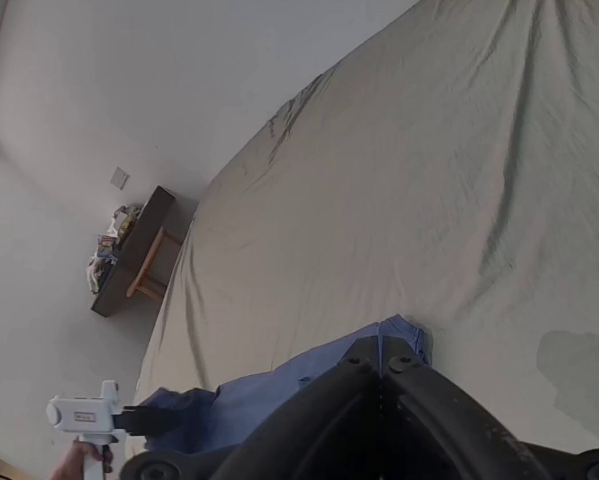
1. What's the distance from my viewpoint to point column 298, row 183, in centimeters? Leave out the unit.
84.3
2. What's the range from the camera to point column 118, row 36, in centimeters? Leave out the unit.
127.7
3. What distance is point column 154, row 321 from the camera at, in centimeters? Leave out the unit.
251.1
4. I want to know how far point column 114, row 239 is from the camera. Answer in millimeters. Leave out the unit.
1917
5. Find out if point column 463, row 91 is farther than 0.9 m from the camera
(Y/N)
N
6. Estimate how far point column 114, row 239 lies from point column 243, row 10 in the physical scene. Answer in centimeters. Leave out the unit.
153.2
